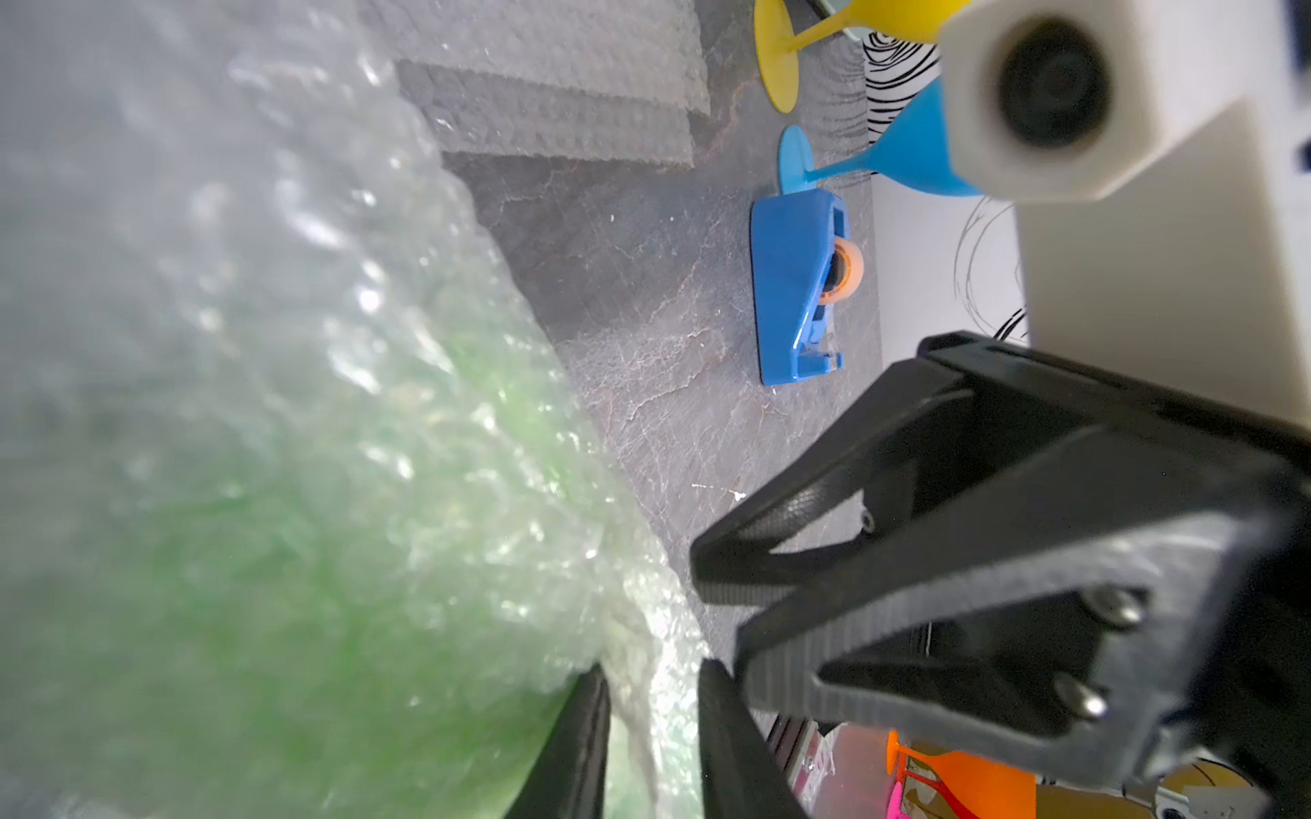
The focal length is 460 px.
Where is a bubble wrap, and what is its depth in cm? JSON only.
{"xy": [489, 115], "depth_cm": 14.8}
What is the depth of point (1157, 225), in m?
0.075
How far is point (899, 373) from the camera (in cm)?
13.0
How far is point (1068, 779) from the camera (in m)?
0.094
